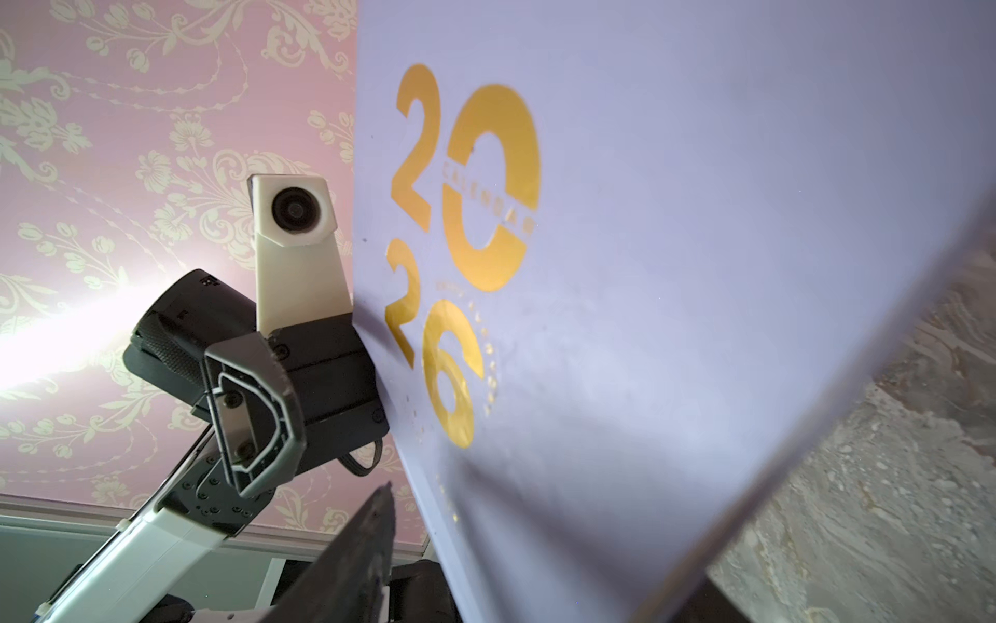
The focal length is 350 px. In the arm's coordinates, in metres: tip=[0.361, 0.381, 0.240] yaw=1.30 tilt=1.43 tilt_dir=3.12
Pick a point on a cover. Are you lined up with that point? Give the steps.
Cover: at (647, 270)
Where the gripper would land if lowered straight down: (499, 504)
Error right in the image ~ 0.076 m
Error up in the image ~ -0.004 m
Image right, in the arm's axes = (cos(yaw), sin(yaw)) = (cos(1.30), sin(1.30)) = (0.267, 0.964)
Image up, in the arm's axes = (-sin(yaw), cos(yaw)) = (-0.964, 0.267)
Move = error right * image right + error up * image up = 0.076 * (0.267, 0.964) + (-0.004) * (-0.964, 0.267) = (0.024, 0.072) m
Target = tip + move = (0.361, 0.381) + (0.024, 0.072) = (0.385, 0.453) m
Length of the move = sqrt(0.024**2 + 0.072**2) = 0.076 m
Lined up (within 0.02 m)? 0.076 >= 0.02, so no
